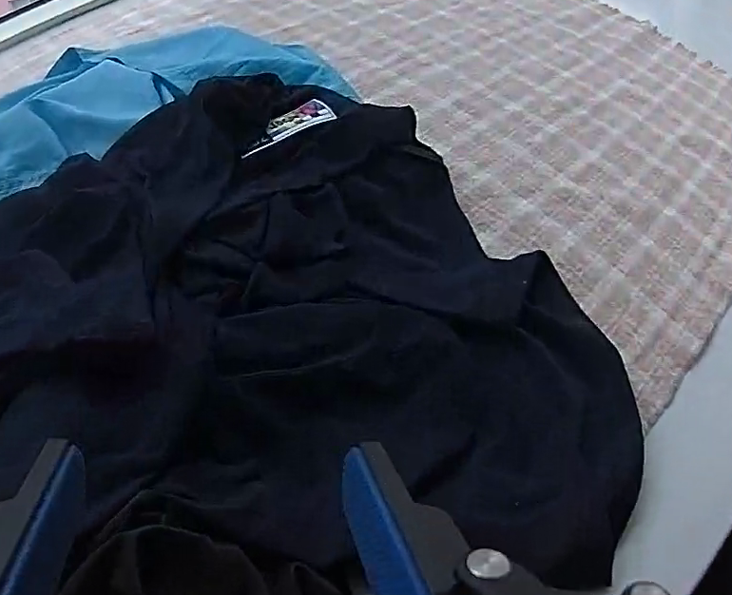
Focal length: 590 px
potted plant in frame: NO
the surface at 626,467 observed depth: 0.255 metres
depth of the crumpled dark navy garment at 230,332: 0.257 metres
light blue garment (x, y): 29,123
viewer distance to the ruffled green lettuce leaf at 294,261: No ruffled green lettuce leaf in this image
